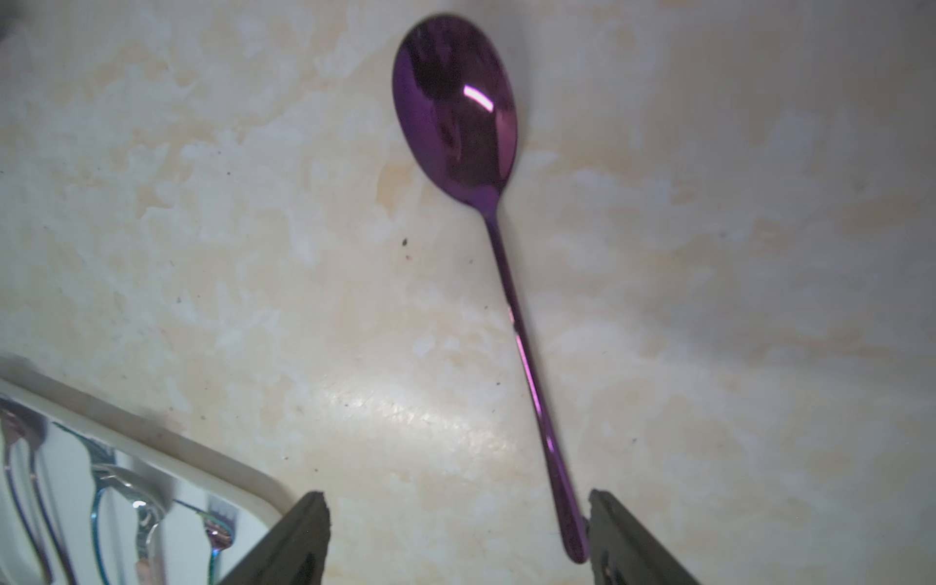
### In gripper-forward terms, how far away is the white plastic tray at (180, 541) from the tips?
about 3.1 inches

### From the end effector's own viewpoint, up or down to point at the white plastic tray at (180, 541)?
down

### Give the horizontal offset in the image from the fingertips to the white plastic tray at (180, 541).
left by 8.4 inches

